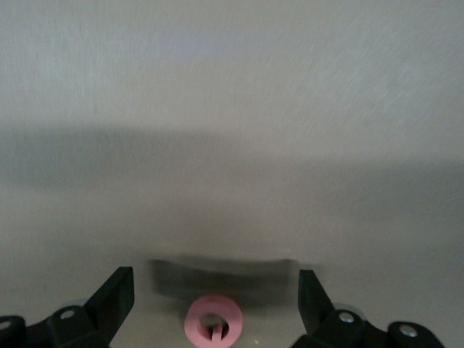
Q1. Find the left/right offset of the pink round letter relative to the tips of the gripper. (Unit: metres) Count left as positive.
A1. 0.013

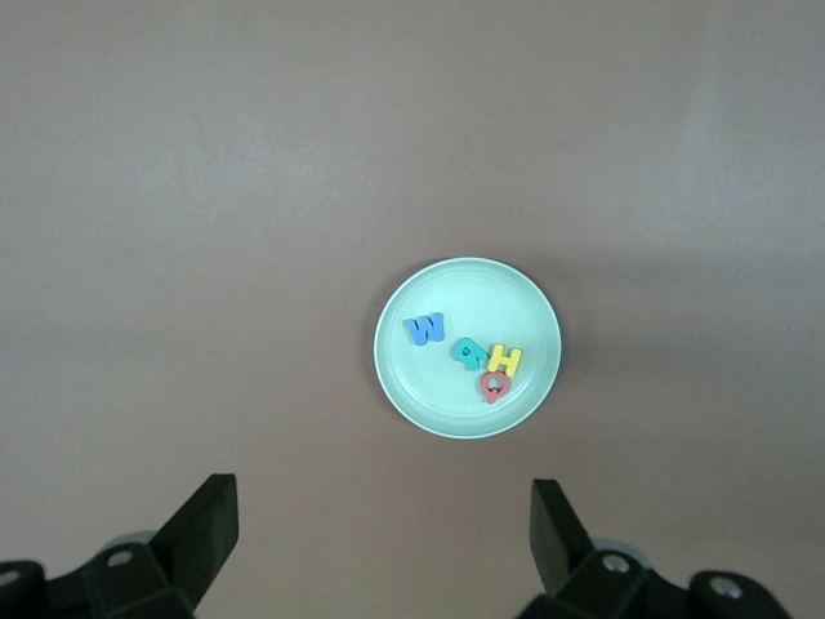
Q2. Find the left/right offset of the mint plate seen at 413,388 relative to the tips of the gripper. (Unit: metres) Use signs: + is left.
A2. -0.006

